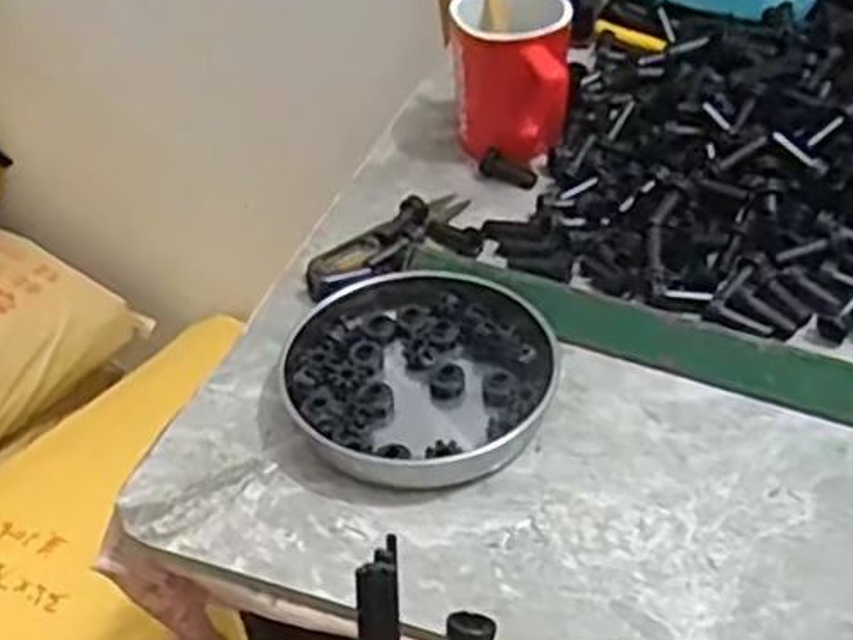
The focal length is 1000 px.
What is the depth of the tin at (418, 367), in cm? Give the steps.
Endpoints: (277, 380), (559, 380)
Physical span: about 14.6 cm
Span in pixels = 559 - 277 = 282 px
Distance = focal length * physical span / span in pixels = 1000 * 14.6 / 282 = 51.8 cm
